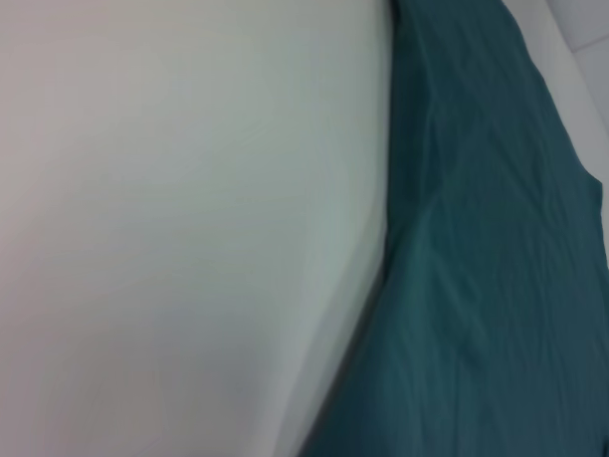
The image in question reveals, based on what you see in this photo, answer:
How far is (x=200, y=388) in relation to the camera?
0.604 ft

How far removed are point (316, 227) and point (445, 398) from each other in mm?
117

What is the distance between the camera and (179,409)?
0.576 feet

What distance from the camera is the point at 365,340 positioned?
10.32 inches

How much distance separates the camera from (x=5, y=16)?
0.164 m

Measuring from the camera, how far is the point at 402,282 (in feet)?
0.954

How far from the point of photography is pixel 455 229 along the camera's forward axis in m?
0.385

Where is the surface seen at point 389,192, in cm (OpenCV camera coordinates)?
(4.6, -1.9, 32.8)

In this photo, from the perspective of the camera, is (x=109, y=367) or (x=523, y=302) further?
(x=523, y=302)

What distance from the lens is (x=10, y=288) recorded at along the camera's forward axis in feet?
0.474

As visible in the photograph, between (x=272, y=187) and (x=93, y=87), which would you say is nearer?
(x=93, y=87)

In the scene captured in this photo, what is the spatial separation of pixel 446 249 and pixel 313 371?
0.143 meters

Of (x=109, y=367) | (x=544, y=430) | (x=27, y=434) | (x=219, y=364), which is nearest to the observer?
(x=27, y=434)

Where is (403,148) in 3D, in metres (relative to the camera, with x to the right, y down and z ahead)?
(0.056, -0.045, 0.344)

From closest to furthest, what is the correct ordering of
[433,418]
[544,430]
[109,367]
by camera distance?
[109,367] → [433,418] → [544,430]

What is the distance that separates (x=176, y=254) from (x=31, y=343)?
0.184ft

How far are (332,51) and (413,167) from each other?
7.8 cm

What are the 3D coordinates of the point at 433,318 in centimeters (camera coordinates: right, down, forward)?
(6.6, 4.6, 31.5)

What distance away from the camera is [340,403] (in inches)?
9.42

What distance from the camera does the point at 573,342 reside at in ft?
1.776

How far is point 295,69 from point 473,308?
0.178 m

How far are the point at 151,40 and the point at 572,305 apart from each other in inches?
19.38
